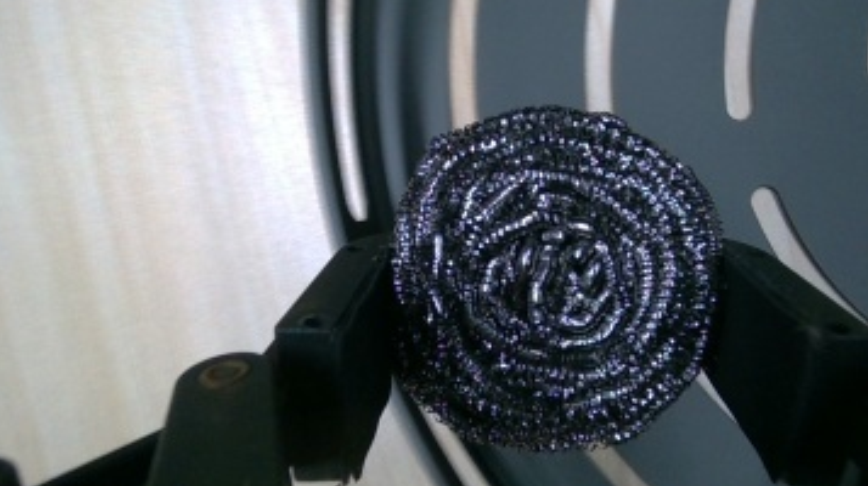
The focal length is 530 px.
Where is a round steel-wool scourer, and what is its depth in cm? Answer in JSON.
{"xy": [558, 232], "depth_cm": 7.3}
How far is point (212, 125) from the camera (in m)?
0.16
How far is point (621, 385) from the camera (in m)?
0.07
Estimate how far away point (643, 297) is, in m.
0.07
